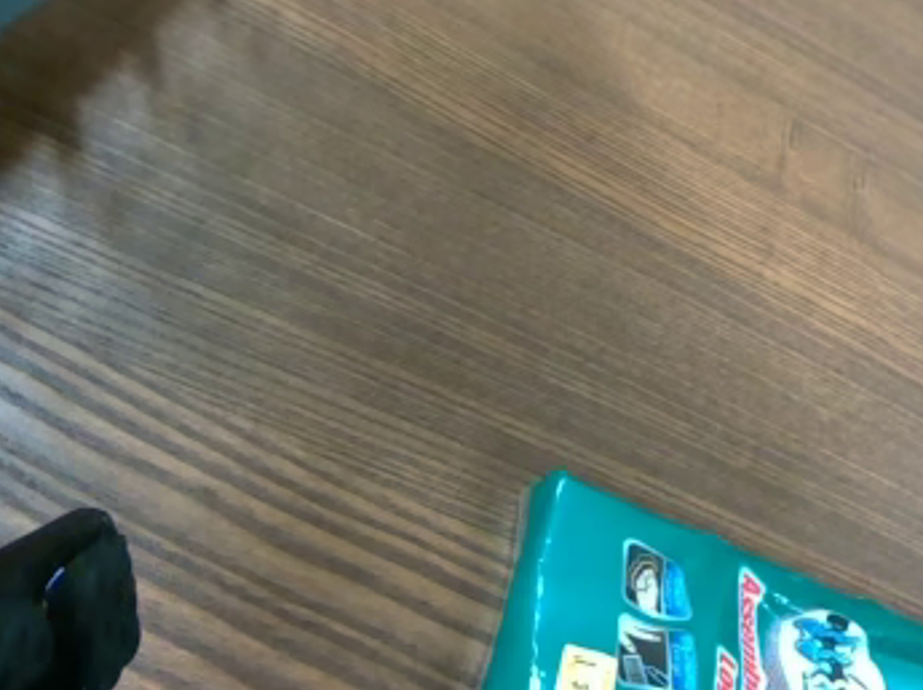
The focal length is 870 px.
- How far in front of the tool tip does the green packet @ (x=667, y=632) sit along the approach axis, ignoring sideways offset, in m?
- 0.066m.
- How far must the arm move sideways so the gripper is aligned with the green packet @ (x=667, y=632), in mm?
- That's 28mm right.
